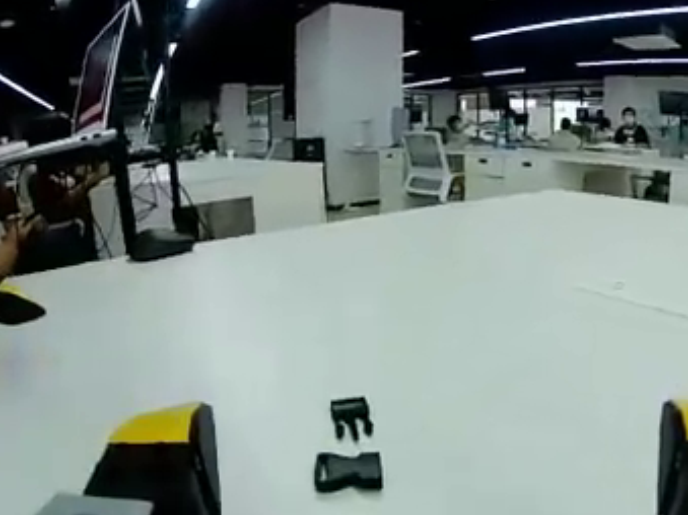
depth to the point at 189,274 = 49.6 cm
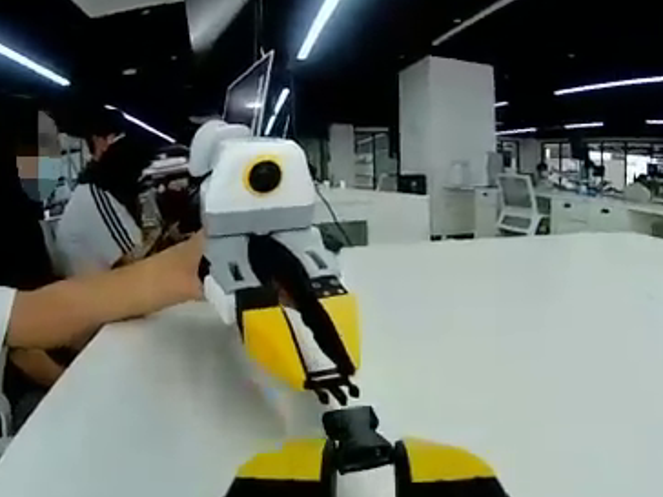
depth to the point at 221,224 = 25.3 cm
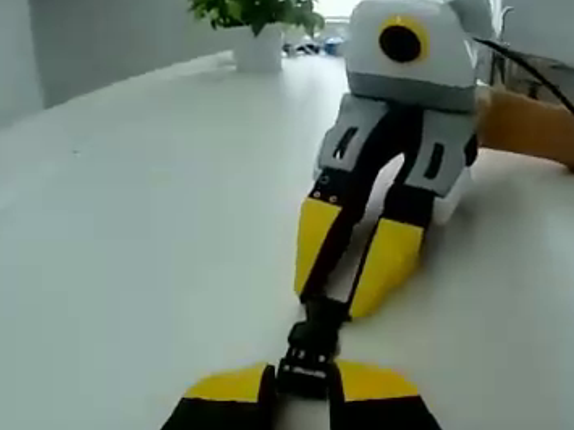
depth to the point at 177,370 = 12.8 cm
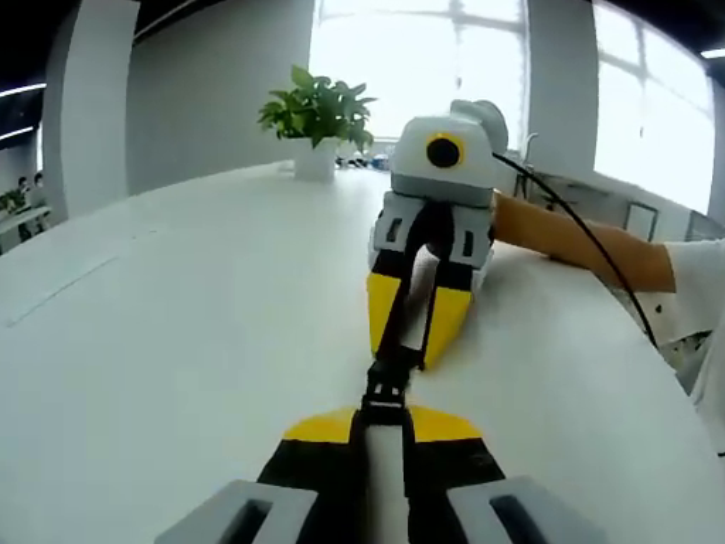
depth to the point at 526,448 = 10.5 cm
